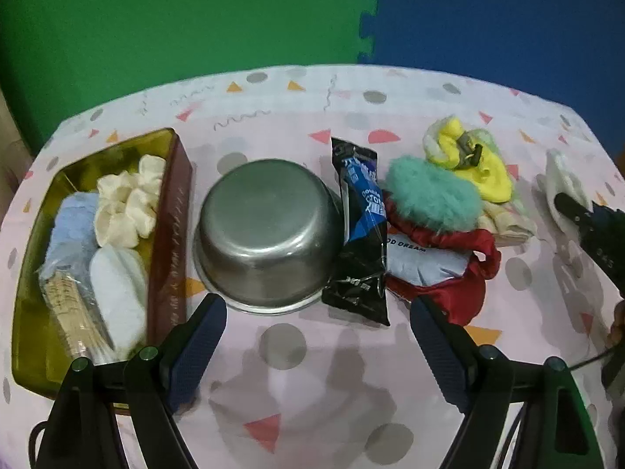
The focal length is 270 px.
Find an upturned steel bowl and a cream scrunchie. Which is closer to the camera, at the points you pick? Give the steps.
Upturned steel bowl: at (267, 233), depth ≈ 16.4 cm
Cream scrunchie: at (129, 198), depth ≈ 19.1 cm
Depths: 16.4 < 19.1
Answer: upturned steel bowl
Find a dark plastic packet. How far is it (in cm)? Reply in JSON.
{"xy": [359, 233], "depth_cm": 17.5}
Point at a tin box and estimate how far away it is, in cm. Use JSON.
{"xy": [171, 233], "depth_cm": 17.6}
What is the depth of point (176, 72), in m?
0.35
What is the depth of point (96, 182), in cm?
23.1
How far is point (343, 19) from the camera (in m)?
0.32
